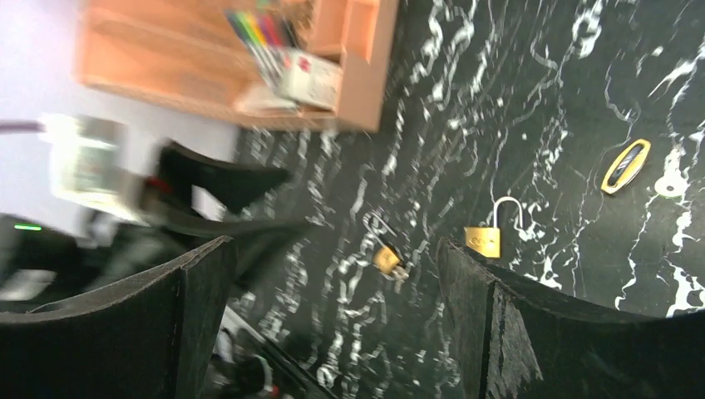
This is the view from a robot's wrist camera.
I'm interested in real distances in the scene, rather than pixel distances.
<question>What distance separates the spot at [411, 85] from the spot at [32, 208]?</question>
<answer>Approximately 24.1 inches.</answer>
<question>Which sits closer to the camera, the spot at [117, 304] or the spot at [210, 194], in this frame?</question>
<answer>Looks like the spot at [117, 304].</answer>
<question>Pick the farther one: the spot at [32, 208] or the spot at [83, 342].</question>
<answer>The spot at [32, 208] sits farther back.</answer>
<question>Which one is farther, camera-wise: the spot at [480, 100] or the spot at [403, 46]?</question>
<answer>The spot at [403, 46] is deeper.</answer>
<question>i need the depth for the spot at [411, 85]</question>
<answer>I'd say 18.6 inches.</answer>
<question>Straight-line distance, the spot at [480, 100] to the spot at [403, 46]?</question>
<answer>Best guess: 5.6 inches.</answer>
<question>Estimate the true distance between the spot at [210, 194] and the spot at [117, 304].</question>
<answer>Looks like 11.7 inches.</answer>
